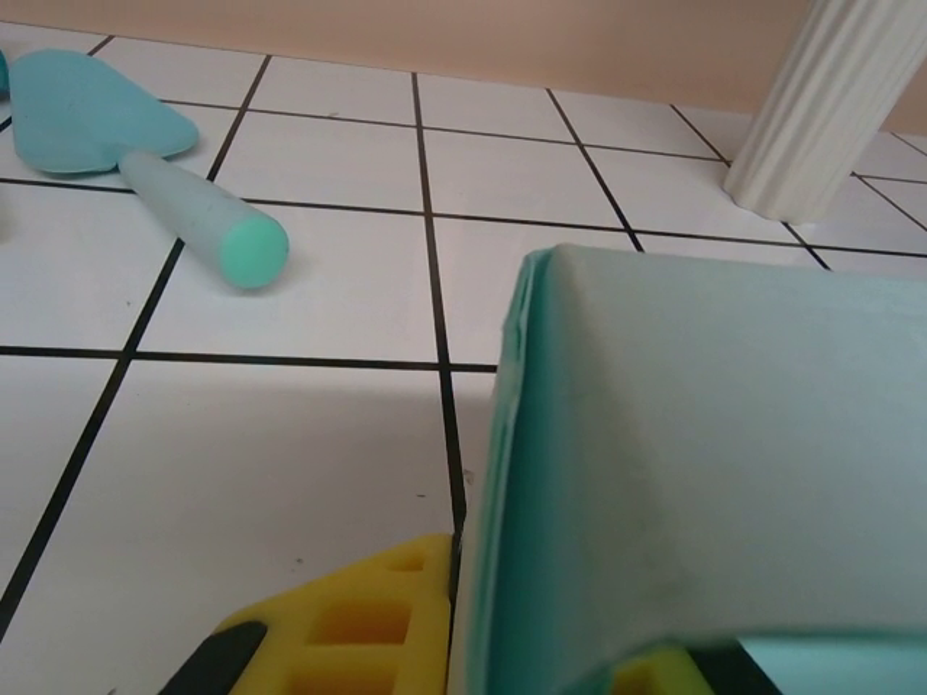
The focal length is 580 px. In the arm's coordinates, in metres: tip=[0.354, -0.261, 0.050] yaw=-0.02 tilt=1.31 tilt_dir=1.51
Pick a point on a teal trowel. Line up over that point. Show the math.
Teal trowel: pixel (84, 119)
Spot straight below the gripper: (431, 666)
Error right in the image ≈ -0.170 m
Error up in the image ≈ 0.212 m
Image right, in the arm's axes = (cos(yaw), sin(yaw)) = (cos(-0.02), sin(-0.02)) = (1.000, -0.020)
Image up, in the arm's axes = (-sin(yaw), cos(yaw)) = (0.020, 1.000)
Move = error right × image right + error up × image up = -0.170 × (1.000, -0.020) + 0.212 × (0.020, 1.000) = (-0.166, 0.215) m
New position = tip + move = (0.354, -0.261) + (-0.166, 0.215) = (0.188, -0.046) m
Length of the move = √((-0.166)² + 0.215²) = 0.272 m
Lined up to begin with (within 0.02 m)? 0.272 ≥ 0.02, so no
